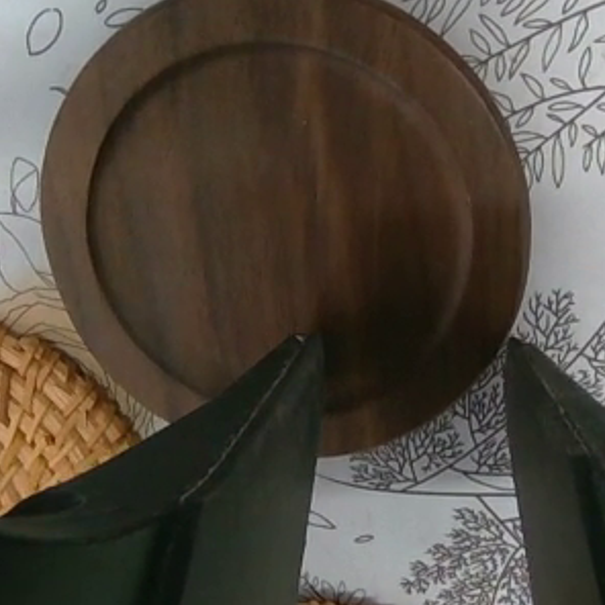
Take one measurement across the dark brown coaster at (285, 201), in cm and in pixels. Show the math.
True span ~ 8.8 cm
Edges: (46, 153), (528, 265)
Span in pixels = sqrt((528 - 46)**2 + (265 - 153)**2) = 495 px
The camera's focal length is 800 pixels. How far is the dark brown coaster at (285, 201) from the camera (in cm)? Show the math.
Distance = focal length * true span / span in pixels = 800 * 8.8 / 495 = 14.2 cm
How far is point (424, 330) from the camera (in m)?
0.147
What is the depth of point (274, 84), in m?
0.136
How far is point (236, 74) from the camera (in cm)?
13.6
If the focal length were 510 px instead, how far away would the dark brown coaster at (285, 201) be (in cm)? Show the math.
Distance = focal length * true span / span in pixels = 510 * 8.8 / 495 = 9.1 cm
